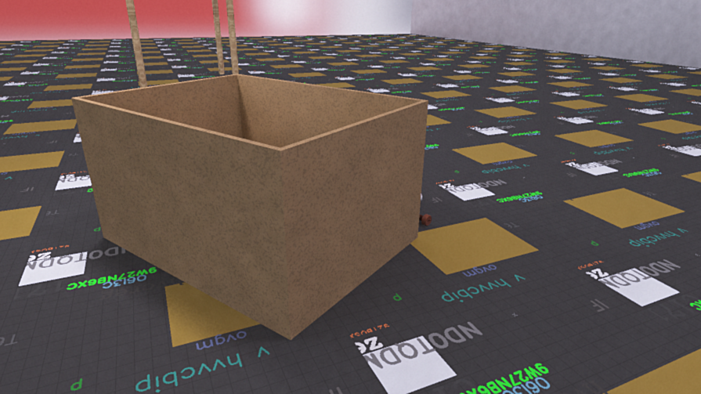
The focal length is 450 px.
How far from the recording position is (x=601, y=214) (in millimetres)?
817

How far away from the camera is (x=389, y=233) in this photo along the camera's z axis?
0.64 meters

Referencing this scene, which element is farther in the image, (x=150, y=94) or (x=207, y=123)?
(x=207, y=123)

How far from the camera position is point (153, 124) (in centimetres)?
52.9

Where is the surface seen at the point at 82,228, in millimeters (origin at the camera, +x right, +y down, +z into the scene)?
(-441, 52, 744)

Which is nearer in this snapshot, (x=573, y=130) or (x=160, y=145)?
(x=160, y=145)

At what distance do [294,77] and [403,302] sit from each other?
1883 millimetres

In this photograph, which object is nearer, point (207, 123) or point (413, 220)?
point (413, 220)

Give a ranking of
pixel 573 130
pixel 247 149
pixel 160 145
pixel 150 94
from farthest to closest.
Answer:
pixel 573 130
pixel 150 94
pixel 160 145
pixel 247 149

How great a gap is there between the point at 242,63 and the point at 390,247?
235.9 cm

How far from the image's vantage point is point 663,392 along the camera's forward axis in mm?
441

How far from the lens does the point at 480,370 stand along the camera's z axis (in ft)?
1.52

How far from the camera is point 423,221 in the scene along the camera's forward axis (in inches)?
29.86

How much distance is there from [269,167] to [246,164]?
0.03 meters

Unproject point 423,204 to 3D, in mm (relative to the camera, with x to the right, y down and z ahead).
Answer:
(137, 15, 846)

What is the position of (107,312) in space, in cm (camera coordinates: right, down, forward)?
(-29.2, 14.0, 54.4)

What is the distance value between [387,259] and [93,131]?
447 mm

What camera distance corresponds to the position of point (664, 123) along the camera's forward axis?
1.46 meters

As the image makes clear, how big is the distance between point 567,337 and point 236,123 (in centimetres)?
66.2

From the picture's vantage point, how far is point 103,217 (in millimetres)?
692

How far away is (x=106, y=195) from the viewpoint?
661mm

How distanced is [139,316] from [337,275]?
9.43 inches

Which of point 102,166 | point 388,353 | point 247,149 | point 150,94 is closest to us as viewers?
point 247,149
